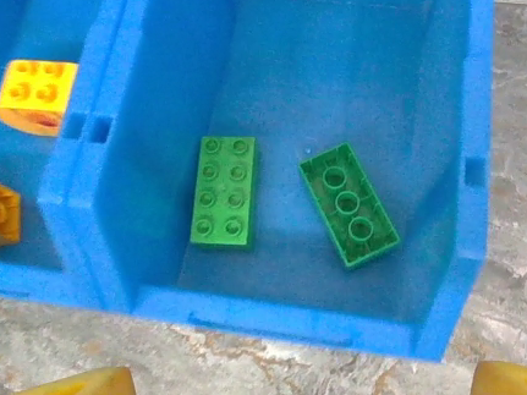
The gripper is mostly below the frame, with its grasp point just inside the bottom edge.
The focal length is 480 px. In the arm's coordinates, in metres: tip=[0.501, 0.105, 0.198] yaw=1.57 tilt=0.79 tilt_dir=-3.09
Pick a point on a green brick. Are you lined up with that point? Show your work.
Green brick: pixel (363, 234)
Spot straight below the gripper: (321, 383)
Gap right in the picture: about 0.025 m
Gap up in the picture: about 0.076 m
Picture right, in the arm's axes = (cos(yaw), sin(yaw)) = (cos(1.57), sin(1.57)) = (0.001, 1.000)
Picture up, in the arm's axes = (-sin(yaw), cos(yaw)) = (-1.000, 0.001)
Move = gap right * picture right + gap up * picture up = 0.025 * (0.001, 1.000) + 0.076 * (-1.000, 0.001) = (-0.076, 0.025) m
New position = tip + move = (0.501, 0.105) + (-0.076, 0.025) = (0.425, 0.130) m
Distance to move = sqrt((-0.076)^2 + 0.025^2) = 0.080 m
Lined up (within 0.02 m)? 0.080 >= 0.02, so no
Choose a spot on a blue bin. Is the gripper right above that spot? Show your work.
Blue bin: pixel (306, 32)
Spot straight below the gripper: (321, 383)
Gap right in the picture: about -0.003 m
Gap up in the picture: about 0.219 m
Picture right, in the arm's axes = (cos(yaw), sin(yaw)) = (cos(1.57), sin(1.57)) = (0.001, 1.000)
Picture up, in the arm's axes = (-sin(yaw), cos(yaw)) = (-1.000, 0.001)
Move = gap right * picture right + gap up * picture up = -0.003 * (0.001, 1.000) + 0.219 * (-1.000, 0.001) = (-0.219, -0.003) m
New position = tip + move = (0.501, 0.105) + (-0.219, -0.003) = (0.282, 0.102) m
Distance to move = sqrt((-0.219)^2 + (-0.003)^2) = 0.219 m
Lined up (within 0.02 m)? 0.219 >= 0.02, so no
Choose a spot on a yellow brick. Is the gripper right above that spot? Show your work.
Yellow brick: pixel (34, 91)
Spot straight below the gripper: (321, 383)
Gap right in the picture: about -0.157 m
Gap up in the picture: about 0.158 m
Picture right, in the arm's axes = (cos(yaw), sin(yaw)) = (cos(1.57), sin(1.57)) = (0.001, 1.000)
Picture up, in the arm's axes = (-sin(yaw), cos(yaw)) = (-1.000, 0.001)
Move = gap right * picture right + gap up * picture up = -0.157 * (0.001, 1.000) + 0.158 * (-1.000, 0.001) = (-0.158, -0.157) m
New position = tip + move = (0.501, 0.105) + (-0.158, -0.157) = (0.343, -0.052) m
Distance to move = sqrt((-0.158)^2 + (-0.157)^2) = 0.223 m
Lined up (within 0.02 m)? 0.223 >= 0.02, so no
